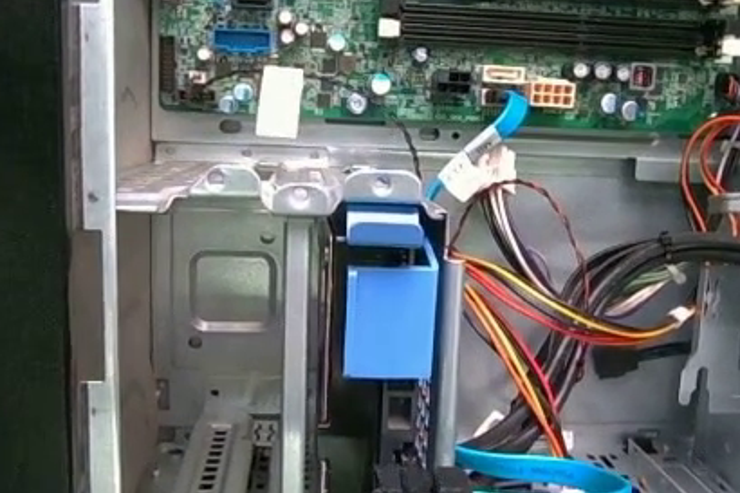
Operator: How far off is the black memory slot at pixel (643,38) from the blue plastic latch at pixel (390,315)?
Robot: 200 mm.
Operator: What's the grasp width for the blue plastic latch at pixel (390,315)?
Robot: 21 mm.
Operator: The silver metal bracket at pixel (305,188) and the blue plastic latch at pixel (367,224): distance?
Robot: 16 mm.
